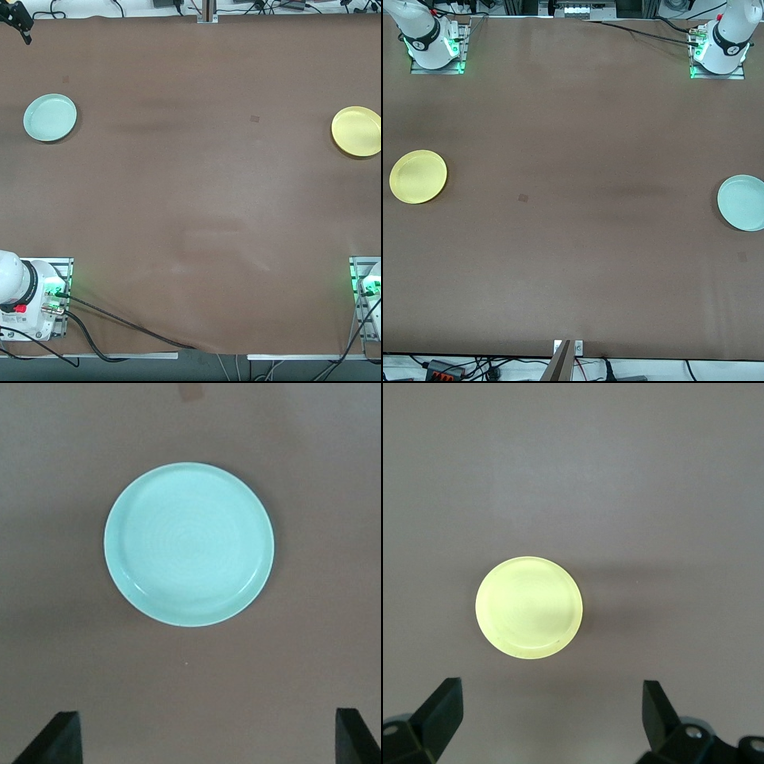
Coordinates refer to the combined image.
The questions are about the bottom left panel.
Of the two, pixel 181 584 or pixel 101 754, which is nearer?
pixel 181 584

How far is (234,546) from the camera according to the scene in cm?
48.0

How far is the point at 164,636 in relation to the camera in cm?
52.6

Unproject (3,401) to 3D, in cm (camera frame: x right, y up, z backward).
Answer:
(-19.1, 17.7, -45.6)

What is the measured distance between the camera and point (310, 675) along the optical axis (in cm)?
52.6

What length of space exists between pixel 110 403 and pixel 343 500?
26.7cm

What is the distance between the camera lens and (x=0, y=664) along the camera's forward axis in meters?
0.555

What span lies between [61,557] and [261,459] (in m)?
0.248

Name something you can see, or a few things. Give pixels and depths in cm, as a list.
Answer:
- green plate (191, 544): 48.6 cm

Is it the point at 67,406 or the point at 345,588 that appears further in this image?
the point at 345,588

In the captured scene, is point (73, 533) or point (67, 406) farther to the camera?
point (73, 533)

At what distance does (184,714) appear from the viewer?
0.557 m

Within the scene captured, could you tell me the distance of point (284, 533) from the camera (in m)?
0.474

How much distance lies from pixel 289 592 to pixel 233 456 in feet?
0.553

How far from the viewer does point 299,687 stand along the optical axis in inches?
20.96

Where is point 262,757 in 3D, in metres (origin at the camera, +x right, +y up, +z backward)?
(0.095, -0.242, -0.569)

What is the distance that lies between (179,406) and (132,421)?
0.053m

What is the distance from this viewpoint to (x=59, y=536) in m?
0.497
